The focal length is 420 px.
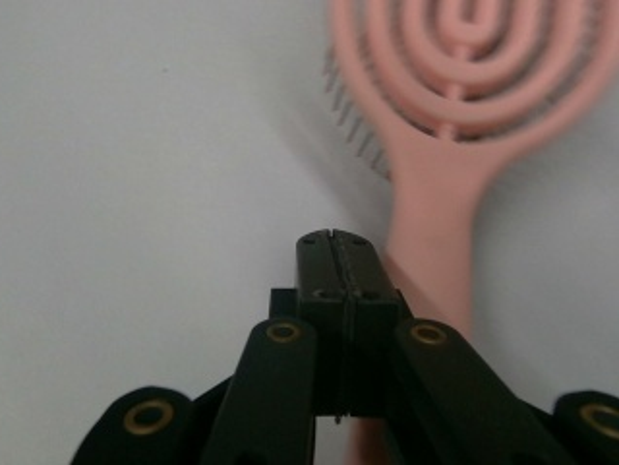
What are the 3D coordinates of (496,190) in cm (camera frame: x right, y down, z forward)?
(5.6, -1.3, 12.9)

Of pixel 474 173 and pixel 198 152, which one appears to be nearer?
pixel 474 173

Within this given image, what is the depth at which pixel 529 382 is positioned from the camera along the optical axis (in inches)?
4.53

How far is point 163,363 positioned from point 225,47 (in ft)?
0.360

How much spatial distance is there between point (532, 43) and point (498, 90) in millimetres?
13

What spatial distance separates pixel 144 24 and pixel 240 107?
0.179 feet

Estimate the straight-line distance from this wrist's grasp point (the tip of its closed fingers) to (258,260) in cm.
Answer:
2.5

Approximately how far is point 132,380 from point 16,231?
6.6 cm

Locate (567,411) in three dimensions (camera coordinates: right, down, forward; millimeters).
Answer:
(32, 22, 54)

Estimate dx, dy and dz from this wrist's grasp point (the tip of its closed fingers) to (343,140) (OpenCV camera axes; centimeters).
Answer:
(0.8, -3.6, 2.5)

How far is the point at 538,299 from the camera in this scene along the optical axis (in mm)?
120

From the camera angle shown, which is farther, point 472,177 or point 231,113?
point 231,113

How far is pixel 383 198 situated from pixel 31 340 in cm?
11.8

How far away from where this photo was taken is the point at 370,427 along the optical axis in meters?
0.075

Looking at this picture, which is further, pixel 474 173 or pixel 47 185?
pixel 47 185

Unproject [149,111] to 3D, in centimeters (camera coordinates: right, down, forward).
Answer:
(-5.6, -4.3, 14.5)

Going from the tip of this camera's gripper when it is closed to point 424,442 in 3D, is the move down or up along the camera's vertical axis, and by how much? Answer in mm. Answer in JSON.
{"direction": "down", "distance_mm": 20}

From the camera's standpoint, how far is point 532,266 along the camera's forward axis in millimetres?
123

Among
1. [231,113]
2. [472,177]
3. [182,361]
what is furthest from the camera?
[231,113]

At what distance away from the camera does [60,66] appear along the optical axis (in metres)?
0.153

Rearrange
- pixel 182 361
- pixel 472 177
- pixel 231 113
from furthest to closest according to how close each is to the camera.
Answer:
pixel 231 113
pixel 182 361
pixel 472 177

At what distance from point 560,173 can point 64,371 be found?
16.1cm

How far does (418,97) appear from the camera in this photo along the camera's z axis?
105 millimetres

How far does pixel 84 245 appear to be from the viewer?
0.134 metres

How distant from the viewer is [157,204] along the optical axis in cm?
13.6

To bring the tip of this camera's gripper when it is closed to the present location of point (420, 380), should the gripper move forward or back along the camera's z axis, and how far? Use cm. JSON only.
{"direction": "back", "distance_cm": 5.5}

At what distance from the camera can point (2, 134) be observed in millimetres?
147
